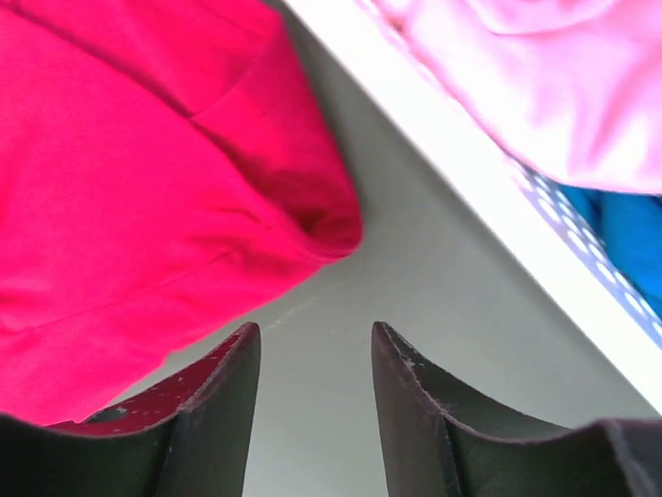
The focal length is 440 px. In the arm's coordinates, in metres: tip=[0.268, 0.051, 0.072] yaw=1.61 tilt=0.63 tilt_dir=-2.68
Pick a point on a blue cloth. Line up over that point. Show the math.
Blue cloth: pixel (640, 228)
Going straight down, the gripper lands at: (353, 277)
Offset right in the image ≈ 0.096 m
Offset up in the image ≈ 0.038 m
Image right, in the arm's axes = (cos(yaw), sin(yaw)) = (cos(1.61), sin(1.61)) = (-0.039, 0.999)
Image up, in the arm's axes = (-sin(yaw), cos(yaw)) = (-0.999, -0.039)
Move = offset right × image right + offset up × image up = 0.096 × (-0.039, 0.999) + 0.038 × (-0.999, -0.039) = (-0.042, 0.094) m
New position = tip + move = (0.268, 0.051) + (-0.042, 0.094) = (0.226, 0.145) m
Length of the move = √((-0.042)² + 0.094²) = 0.103 m
Lined up before moving (within 0.02 m)? 0.103 ≥ 0.02, so no
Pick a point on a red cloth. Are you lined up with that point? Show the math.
Red cloth: pixel (159, 181)
Going straight down, the gripper lands at: (353, 277)
Offset right in the image ≈ -0.092 m
Offset up in the image ≈ 0.043 m
Image right, in the arm's axes = (cos(yaw), sin(yaw)) = (cos(1.61), sin(1.61)) = (-0.039, 0.999)
Image up, in the arm's axes = (-sin(yaw), cos(yaw)) = (-0.999, -0.039)
Move = offset right × image right + offset up × image up = -0.092 × (-0.039, 0.999) + 0.043 × (-0.999, -0.039) = (-0.039, -0.094) m
New position = tip + move = (0.268, 0.051) + (-0.039, -0.094) = (0.229, -0.043) m
Length of the move = √((-0.039)² + (-0.094)²) = 0.102 m
Lined up (within 0.02 m)? 0.102 ≥ 0.02, so no
